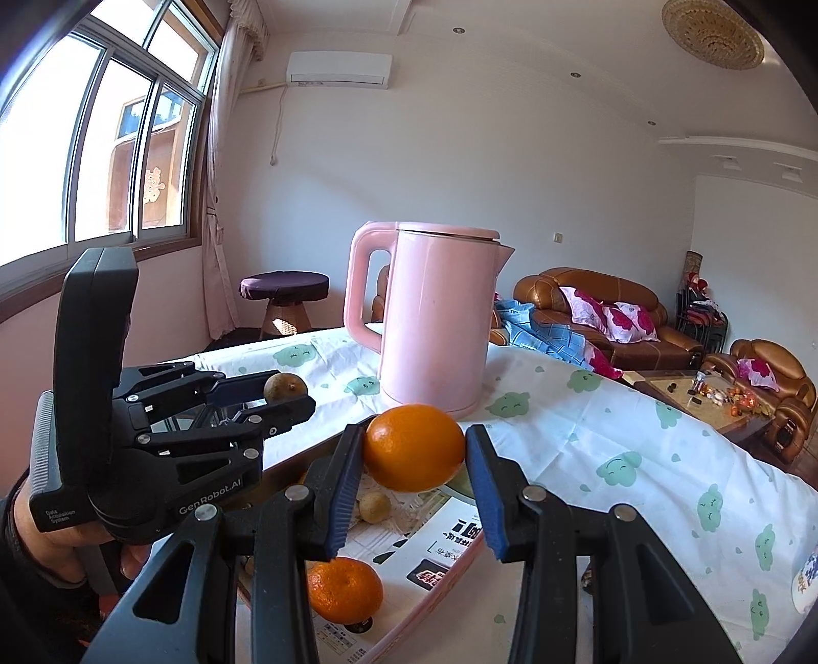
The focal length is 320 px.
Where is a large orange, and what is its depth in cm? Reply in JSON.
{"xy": [413, 447], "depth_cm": 10.7}
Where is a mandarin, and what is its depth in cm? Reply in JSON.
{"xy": [345, 590], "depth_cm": 13.8}
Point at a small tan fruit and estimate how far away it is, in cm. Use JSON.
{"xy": [375, 507], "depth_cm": 22.1}
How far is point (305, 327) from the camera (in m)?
2.013
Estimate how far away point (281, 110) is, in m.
1.741
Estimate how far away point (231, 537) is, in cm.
6.0
